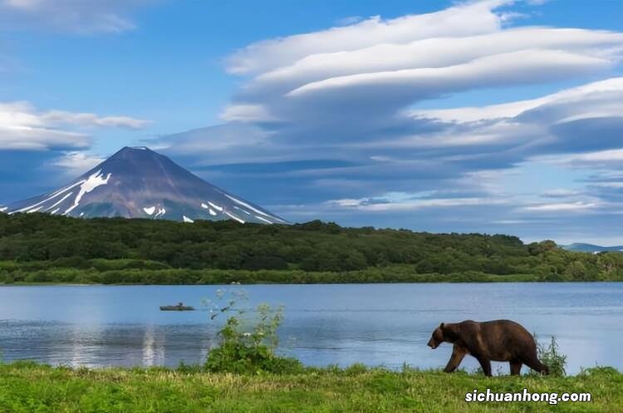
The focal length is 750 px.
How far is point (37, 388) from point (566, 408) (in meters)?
10.6

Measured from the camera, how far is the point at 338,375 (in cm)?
1933

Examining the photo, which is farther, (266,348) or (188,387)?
(266,348)

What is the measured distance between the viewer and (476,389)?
1656cm

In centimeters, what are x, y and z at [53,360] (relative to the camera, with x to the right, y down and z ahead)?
(-1768, 1053, 5150)

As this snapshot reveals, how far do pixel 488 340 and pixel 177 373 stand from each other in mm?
8717

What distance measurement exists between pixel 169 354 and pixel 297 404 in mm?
43548

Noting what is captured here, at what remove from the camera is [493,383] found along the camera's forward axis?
17.1m

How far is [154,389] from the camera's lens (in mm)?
16156

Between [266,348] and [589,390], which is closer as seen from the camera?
[589,390]

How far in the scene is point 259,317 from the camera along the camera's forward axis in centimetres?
2648

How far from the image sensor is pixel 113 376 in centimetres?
1881

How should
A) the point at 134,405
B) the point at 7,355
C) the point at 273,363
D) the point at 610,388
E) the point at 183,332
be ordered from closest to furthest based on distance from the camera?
1. the point at 134,405
2. the point at 610,388
3. the point at 273,363
4. the point at 7,355
5. the point at 183,332

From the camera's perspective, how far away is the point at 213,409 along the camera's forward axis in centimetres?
1430

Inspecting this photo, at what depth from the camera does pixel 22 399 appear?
583 inches

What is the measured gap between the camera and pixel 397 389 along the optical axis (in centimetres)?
1644

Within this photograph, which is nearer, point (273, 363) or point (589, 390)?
point (589, 390)

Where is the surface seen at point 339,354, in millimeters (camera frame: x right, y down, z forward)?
(2054, 10914, 55469)

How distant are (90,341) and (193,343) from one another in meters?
11.3

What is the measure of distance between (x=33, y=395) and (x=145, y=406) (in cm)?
265

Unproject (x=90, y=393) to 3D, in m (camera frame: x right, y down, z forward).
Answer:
(-4.49, 3.79, 15.25)

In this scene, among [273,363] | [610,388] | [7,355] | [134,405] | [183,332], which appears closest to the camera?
[134,405]

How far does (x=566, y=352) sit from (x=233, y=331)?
42.4 m
